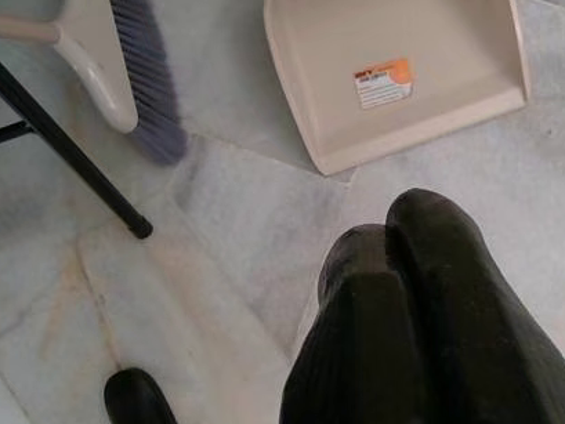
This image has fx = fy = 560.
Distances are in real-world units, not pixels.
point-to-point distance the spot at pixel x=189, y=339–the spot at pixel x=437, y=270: 25.7 inches
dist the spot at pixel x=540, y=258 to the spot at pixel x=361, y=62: 12.2 inches
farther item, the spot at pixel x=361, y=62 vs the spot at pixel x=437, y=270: the spot at pixel x=361, y=62
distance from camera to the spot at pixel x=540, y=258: 24.0 inches
